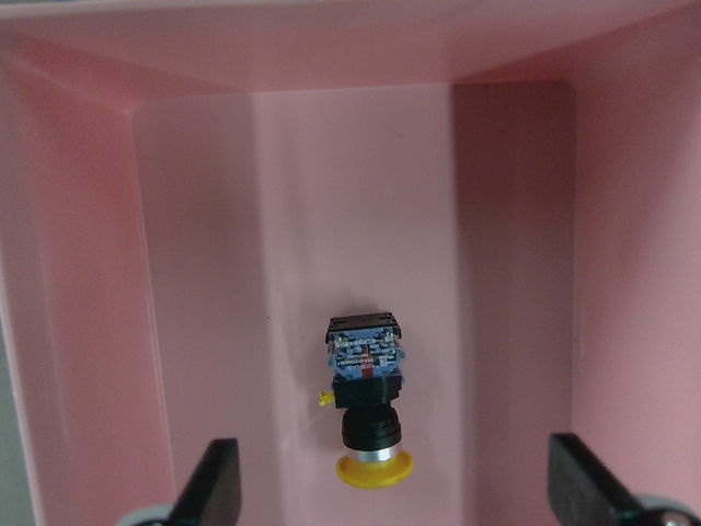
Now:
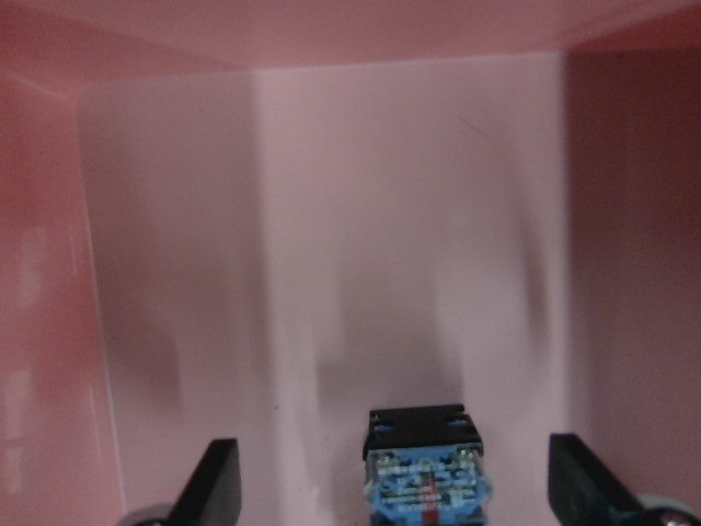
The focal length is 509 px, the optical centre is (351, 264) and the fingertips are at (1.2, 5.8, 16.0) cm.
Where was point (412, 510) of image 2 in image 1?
[356, 369]
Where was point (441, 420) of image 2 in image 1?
[375, 317]
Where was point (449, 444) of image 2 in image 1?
[379, 327]
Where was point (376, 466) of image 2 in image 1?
[333, 343]
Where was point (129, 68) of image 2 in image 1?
[172, 92]
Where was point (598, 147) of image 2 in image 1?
[472, 145]
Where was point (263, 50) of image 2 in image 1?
[259, 81]
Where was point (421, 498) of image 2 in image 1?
[361, 361]
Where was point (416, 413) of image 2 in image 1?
[360, 316]
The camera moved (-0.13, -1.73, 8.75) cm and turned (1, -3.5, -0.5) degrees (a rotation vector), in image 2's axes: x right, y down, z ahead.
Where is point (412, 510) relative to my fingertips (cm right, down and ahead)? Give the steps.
In image 1: (356, 369)
Lens distortion: small
With the camera's turn undone = (356, 369) rotated by (-1, 3.5, 0.5) degrees = (386, 379)
Disparity in y = 379 - 510 = -131 px
Pixels from centre = 379 - 264 = 115 px
Depth = (focal length * move down - pixels from centre * move ahead) / disparity = (509 * (-1.73) - 115 * 8.75) / (-131) = (-880.57 - 1006.25) / (-131) = -1886.82 / (-131) = 14.4 cm
Right of the camera = (x - centre x) * depth / focal length = (412 - 351) * 14.4 / 509 = 1.7 cm
Down from the camera = (y - centre y) * depth / focal length = (510 - 264) * 14.4 / 509 = 7.0 cm
Offset = (right, down, depth) - fingertips = (1.7, 7.0, 14.4) - (1.2, 5.8, 16.0) = (0.5, 1.2, -1.6) cm
Between the fingers? maybe
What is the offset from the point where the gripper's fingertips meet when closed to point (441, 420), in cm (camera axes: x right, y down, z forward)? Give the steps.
In image 1: (375, 317)
Lens distortion: small
With the camera's turn undone = (375, 317) rotated by (-1, 3.5, 0.5) degrees = (406, 327)
Disparity in y = 327 - 420 = -93 px
Pixels from centre = 327 - 264 = 63 px
Depth = (focal length * move down - pixels from centre * move ahead) / disparity = (509 * (-1.73) - 63 * 8.75) / (-93) = (-880.57 - 551.25) / (-93) = -1431.82 / (-93) = 15.4 cm
Right of the camera = (x - centre x) * depth / focal length = (441 - 351) * 15.4 / 509 = 2.7 cm
Down from the camera = (y - centre y) * depth / focal length = (420 - 264) * 15.4 / 509 = 4.7 cm
Offset = (right, down, depth) - fingertips = (2.7, 4.7, 15.4) - (1.2, 5.8, 16.0) = (1.5, -1.1, -0.6) cm
Between the fingers? maybe
